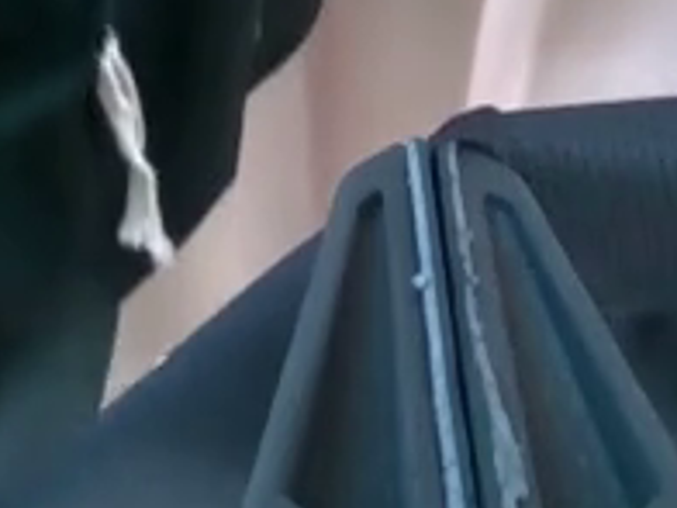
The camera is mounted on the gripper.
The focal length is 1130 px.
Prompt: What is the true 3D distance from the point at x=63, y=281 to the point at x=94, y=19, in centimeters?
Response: Just about 12.2 centimeters.

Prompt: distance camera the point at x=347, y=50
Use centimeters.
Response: 84.3 centimeters from the camera.

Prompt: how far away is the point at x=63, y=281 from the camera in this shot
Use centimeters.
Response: Roughly 38.3 centimeters from the viewpoint.

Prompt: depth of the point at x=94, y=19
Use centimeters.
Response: Estimated at 28.9 centimeters.

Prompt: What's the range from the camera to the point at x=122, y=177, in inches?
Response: I'd estimate 15.6 inches.

